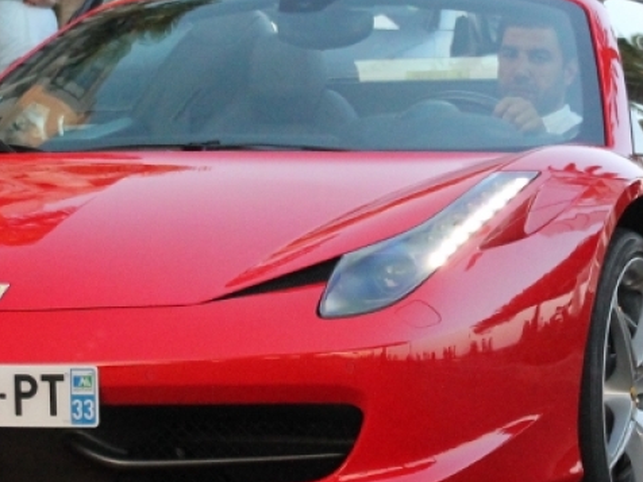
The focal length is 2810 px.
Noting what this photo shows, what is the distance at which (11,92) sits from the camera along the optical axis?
21.4 feet

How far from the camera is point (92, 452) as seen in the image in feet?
16.5

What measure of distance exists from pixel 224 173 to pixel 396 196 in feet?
1.40

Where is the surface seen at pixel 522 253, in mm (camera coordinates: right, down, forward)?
(378, 23, 5297)

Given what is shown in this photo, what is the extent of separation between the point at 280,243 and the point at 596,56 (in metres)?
1.34

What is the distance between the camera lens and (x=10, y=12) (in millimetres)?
16396

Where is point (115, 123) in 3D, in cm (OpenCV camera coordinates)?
(-46, -26, 623)

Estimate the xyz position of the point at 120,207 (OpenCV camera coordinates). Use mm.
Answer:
(-392, -66, 5490)

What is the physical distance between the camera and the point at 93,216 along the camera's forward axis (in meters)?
5.45

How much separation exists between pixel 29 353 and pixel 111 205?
559 mm

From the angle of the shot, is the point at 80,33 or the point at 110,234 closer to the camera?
the point at 110,234

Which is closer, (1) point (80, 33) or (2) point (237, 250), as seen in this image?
(2) point (237, 250)

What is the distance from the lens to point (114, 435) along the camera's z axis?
5058 millimetres

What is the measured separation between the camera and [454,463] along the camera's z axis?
513 cm

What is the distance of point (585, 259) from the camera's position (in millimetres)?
5429

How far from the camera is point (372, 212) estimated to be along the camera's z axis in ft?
17.5

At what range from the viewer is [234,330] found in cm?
503

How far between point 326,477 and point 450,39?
5.01ft

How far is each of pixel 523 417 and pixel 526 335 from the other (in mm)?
153

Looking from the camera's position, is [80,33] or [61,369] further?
[80,33]

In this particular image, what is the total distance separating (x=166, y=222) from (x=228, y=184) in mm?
240
